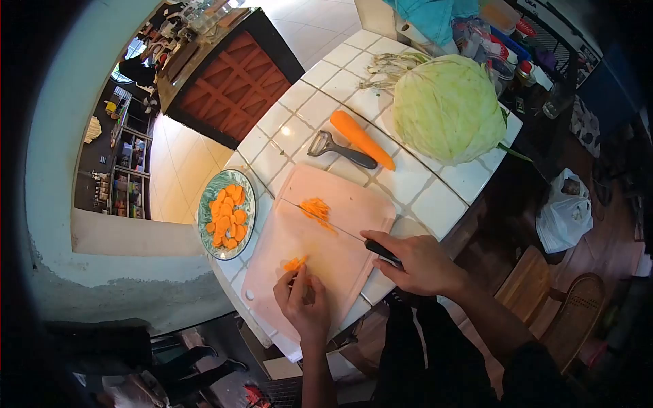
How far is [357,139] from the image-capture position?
37.8cm

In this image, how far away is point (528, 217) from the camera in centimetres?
68.9

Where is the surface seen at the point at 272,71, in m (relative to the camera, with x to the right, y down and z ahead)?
(-0.458, -0.905, 1.147)

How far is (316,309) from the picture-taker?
321mm

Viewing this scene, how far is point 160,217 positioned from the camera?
1.954m

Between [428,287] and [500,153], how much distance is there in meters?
0.296

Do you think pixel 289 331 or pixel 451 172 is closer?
pixel 451 172

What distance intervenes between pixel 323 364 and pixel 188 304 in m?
0.635

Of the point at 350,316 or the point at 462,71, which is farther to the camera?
the point at 350,316

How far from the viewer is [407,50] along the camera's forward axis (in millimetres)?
392

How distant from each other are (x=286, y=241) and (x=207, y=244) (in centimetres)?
23.1

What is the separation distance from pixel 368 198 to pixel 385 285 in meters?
0.163

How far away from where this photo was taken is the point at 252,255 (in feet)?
1.394

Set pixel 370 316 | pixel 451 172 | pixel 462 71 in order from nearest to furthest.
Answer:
pixel 462 71, pixel 451 172, pixel 370 316

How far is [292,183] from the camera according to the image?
1.368 feet

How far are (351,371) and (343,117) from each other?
159.0 centimetres

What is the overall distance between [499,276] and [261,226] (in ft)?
5.047

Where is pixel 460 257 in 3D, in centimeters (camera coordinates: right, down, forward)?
(76.4, 33.1, 114.2)

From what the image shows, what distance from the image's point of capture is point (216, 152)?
1.857m

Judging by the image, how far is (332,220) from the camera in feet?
1.242

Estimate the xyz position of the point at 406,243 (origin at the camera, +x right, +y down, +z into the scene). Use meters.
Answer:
(0.092, 0.052, 0.278)

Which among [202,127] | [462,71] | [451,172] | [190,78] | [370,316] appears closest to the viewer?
[462,71]

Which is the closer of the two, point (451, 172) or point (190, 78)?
point (451, 172)
